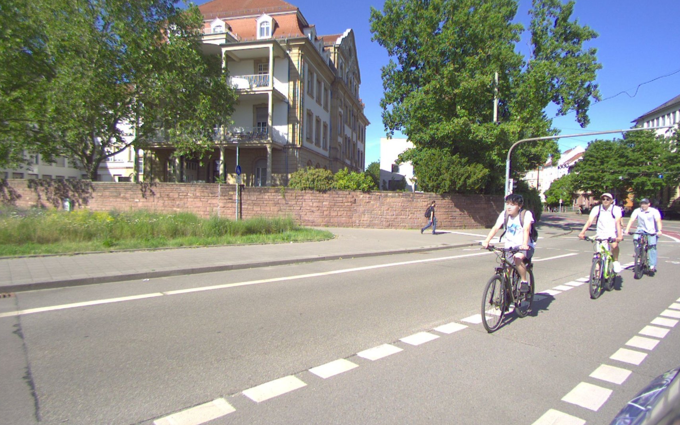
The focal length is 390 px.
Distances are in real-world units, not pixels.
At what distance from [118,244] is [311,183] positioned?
43.8ft

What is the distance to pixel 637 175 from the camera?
69.5 m

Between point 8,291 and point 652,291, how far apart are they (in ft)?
38.1

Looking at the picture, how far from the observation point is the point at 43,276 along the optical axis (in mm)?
7329

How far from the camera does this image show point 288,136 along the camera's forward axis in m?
35.3

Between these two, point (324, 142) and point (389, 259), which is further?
point (324, 142)

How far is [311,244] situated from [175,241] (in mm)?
4521

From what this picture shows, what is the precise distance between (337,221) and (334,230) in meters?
3.40

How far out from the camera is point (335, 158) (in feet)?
150

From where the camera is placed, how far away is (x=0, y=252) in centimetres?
913

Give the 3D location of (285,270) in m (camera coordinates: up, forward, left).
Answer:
(-1.35, 9.55, 1.33)

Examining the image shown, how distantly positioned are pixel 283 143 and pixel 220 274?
2748 centimetres

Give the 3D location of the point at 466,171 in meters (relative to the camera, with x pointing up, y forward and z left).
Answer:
(2.47, 24.92, -7.93)

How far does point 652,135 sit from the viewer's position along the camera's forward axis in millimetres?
68955

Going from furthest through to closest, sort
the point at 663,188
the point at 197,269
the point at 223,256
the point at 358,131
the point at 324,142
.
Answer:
the point at 663,188 → the point at 358,131 → the point at 324,142 → the point at 223,256 → the point at 197,269

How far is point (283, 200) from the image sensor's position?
23126mm

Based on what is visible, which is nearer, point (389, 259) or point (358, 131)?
point (389, 259)

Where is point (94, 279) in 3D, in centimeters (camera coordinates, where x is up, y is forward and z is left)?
(-126, 755, 483)

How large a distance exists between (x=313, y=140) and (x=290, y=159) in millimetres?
4830

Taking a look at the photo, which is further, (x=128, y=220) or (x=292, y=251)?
(x=128, y=220)

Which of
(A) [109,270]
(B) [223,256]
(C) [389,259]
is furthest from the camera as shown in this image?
(C) [389,259]

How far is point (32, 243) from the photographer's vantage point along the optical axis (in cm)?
1029

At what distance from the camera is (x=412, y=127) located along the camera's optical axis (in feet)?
90.2
